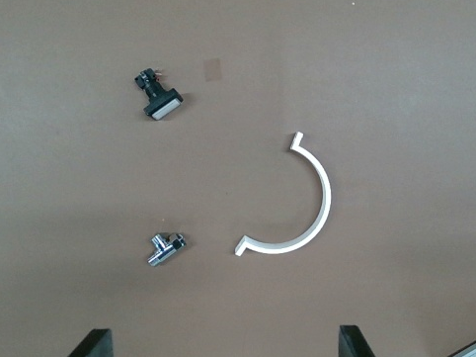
Q: lateral offset of the small metal fitting located at column 168, row 243 from the end effector's fingertips. (in centimetres)
Answer: Left: 10.9 cm
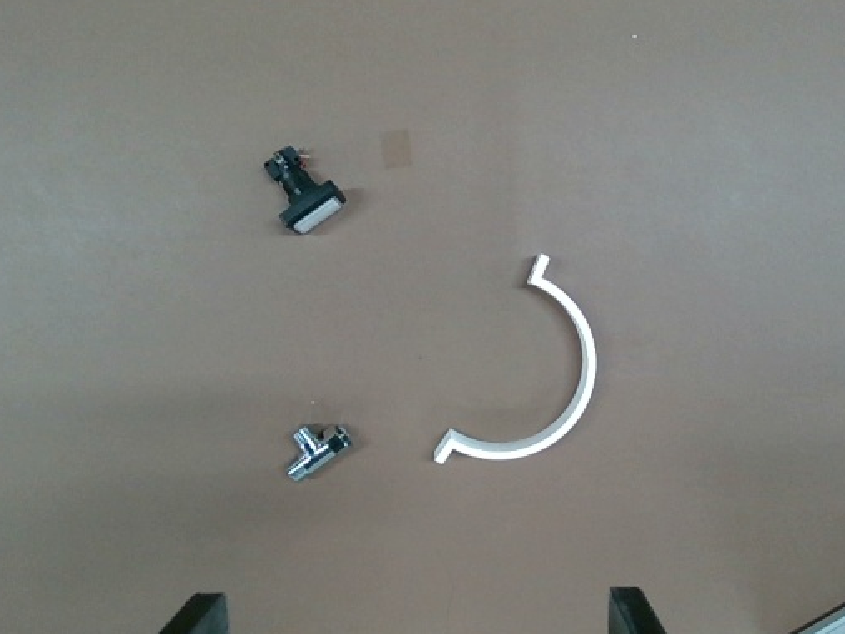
Q: lateral offset of the small metal fitting located at column 321, row 445 from the end effector's fingertips. (in centimetres)
Answer: Left: 10.9 cm
